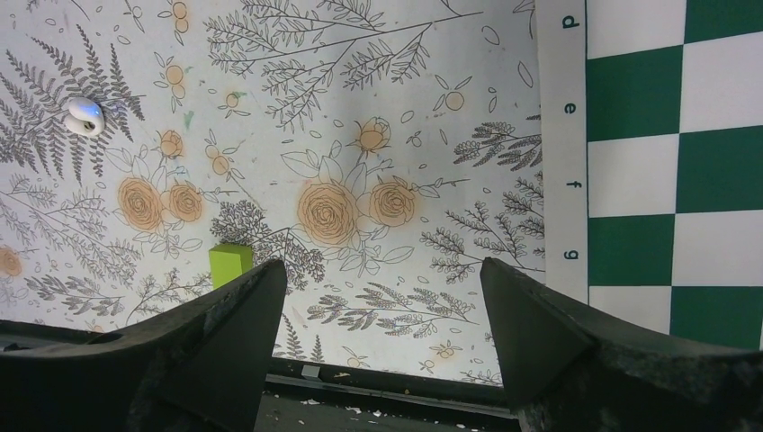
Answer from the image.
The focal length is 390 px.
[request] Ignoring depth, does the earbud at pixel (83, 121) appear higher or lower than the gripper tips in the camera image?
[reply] higher
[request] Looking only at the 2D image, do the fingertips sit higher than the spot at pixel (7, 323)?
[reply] yes
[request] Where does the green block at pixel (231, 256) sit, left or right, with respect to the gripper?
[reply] left
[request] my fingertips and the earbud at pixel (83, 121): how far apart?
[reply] 25cm
